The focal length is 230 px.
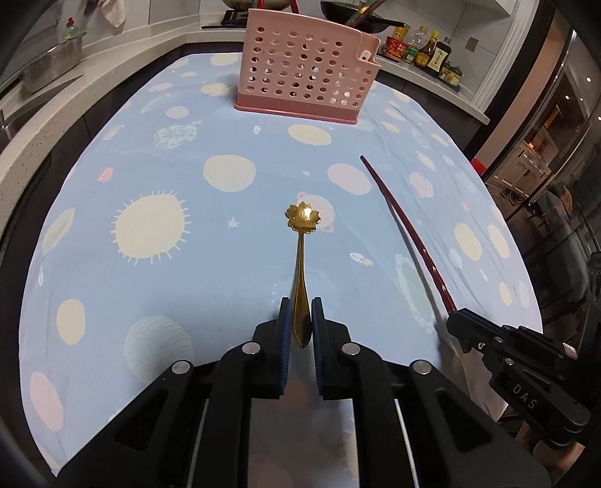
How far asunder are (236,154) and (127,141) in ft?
0.455

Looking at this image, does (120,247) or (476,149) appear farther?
(476,149)

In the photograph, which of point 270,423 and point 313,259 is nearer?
point 270,423

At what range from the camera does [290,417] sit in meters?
0.109

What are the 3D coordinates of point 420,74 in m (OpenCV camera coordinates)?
(0.495, -0.701, 0.669)

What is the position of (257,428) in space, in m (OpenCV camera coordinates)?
(-0.026, 0.108, 0.101)

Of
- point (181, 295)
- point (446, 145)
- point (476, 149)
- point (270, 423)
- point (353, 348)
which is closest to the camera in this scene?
point (353, 348)

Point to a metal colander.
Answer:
[52,67]

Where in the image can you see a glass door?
(555, 158)

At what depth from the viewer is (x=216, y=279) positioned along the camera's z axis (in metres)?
0.146

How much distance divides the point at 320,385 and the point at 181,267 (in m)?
0.120

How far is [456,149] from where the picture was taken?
16.11 inches

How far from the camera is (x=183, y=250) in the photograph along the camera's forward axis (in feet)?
0.492

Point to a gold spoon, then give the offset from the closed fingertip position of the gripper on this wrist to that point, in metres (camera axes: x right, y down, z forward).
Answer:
(300, 258), offset (0.000, -0.024, 0.038)

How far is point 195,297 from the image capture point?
136 mm

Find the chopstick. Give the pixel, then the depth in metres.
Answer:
(414,234), 0.205 metres

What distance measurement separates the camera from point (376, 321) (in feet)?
0.508

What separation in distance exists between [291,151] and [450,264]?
0.207 m

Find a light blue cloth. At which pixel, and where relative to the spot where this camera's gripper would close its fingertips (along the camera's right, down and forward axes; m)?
(157, 180), offset (-0.129, -0.092, 0.043)

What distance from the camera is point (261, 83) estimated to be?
23.8 centimetres

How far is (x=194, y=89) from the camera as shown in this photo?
27.7cm

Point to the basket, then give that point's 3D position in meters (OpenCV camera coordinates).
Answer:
(306,71), at (0.007, -0.214, 0.229)

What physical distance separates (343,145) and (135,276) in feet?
0.850
